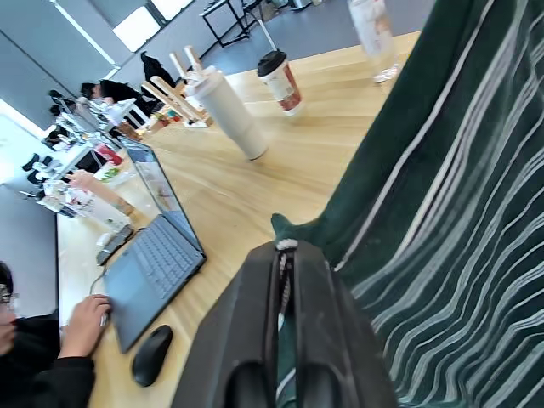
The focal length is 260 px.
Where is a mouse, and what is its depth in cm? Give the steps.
Location: (150, 354)
Edge pixels: (139, 348), (164, 361)
Apparent size = sqrt((164 - 139)^2 + (361 - 348)^2) = 28 px
Physical size: about 5.1 cm
Depth = focal length * physical size / apparent size = 260 * 5.1 / 28 = 47.4 cm
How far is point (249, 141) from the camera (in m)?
0.624
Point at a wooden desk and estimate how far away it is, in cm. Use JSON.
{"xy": [254, 187], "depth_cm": 59.0}
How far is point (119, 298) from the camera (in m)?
0.613
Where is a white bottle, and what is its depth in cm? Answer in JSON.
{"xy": [230, 111], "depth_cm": 57.3}
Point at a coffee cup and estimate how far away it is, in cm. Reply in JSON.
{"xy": [279, 80], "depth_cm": 60.9}
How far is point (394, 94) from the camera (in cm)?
9.7
